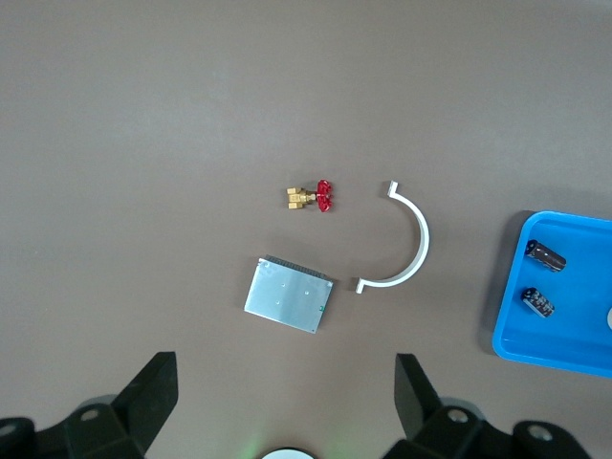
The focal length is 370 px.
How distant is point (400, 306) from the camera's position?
663 mm

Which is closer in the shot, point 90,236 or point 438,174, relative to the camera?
point 438,174

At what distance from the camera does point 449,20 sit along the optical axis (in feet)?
1.906

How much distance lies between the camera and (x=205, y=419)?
0.722 metres

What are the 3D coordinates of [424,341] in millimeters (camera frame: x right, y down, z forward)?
(209, 197, 672)

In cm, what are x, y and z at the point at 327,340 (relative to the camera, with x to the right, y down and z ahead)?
(3.4, 19.7, 68.0)

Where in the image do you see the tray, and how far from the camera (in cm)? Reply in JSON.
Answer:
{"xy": [536, 335], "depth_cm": 65.8}

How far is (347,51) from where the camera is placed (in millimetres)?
596

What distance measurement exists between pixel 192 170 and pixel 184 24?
0.778 ft

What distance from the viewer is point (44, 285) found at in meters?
0.690

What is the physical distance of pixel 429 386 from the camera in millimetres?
122

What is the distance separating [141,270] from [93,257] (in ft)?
0.301

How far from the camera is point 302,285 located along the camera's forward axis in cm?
62.6

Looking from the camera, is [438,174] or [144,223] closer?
[438,174]

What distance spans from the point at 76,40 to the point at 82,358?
575 mm

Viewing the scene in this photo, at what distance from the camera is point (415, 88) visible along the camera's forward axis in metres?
0.600

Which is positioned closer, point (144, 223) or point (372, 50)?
point (372, 50)

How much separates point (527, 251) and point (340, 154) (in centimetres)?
35.3
